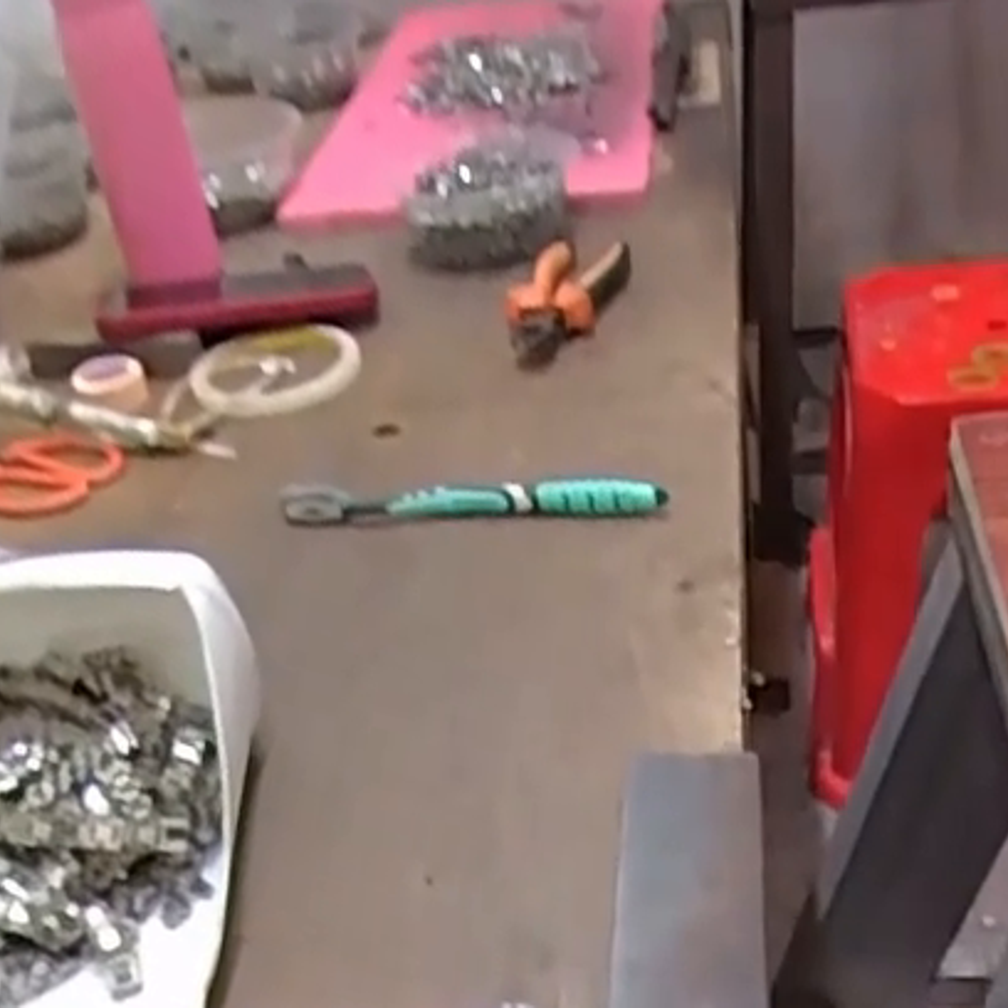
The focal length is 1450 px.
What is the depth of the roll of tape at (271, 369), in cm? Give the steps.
Edges: (187, 386), (362, 357)
True size parallel to the image plane: about 10.5 cm
Size in pixels = sqrt((362 - 187)^2 + (386 - 357)^2) = 177 px
Depth = focal length * true size / size in pixels = 1450 * 10.5 / 177 = 86.0 cm
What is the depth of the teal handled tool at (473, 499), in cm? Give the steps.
Edges: (282, 506), (668, 494)
True size parallel to the image plane: about 18.7 cm
Size in pixels = sqrt((668 - 282)^2 + (506 - 494)^2) = 386 px
Depth = focal length * true size / size in pixels = 1450 * 18.7 / 386 = 70.2 cm
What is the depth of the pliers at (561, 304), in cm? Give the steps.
Edges: (621, 240), (518, 366)
True size parallel to the image plane: about 10.1 cm
Size in pixels = sqrt((621 - 518)^2 + (366 - 240)^2) = 163 px
Depth = focal length * true size / size in pixels = 1450 * 10.1 / 163 = 89.8 cm
